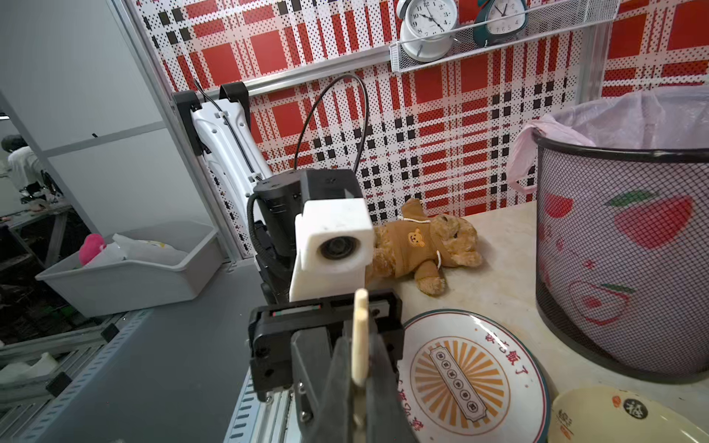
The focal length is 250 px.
Question: In the hand cam, gripper up or down to aim squarely at the cream plate at 473,391?
Answer: down

Question: To grab the cream plate at 473,391, do I steer left or right?
Answer: right

Question: I'd like the distance from the camera to the cream plate at 473,391. I need it in m. Number only.
Answer: 0.322

